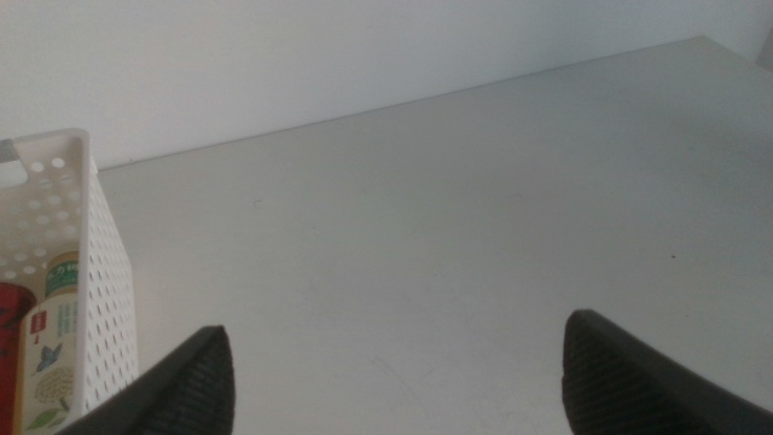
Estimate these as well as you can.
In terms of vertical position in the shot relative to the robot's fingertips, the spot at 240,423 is further down.
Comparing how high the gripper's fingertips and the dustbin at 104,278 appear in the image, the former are lower.
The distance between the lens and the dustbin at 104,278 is 37.2cm.
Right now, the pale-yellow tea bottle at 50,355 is 34.5cm from the gripper tips.
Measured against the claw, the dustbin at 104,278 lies left.
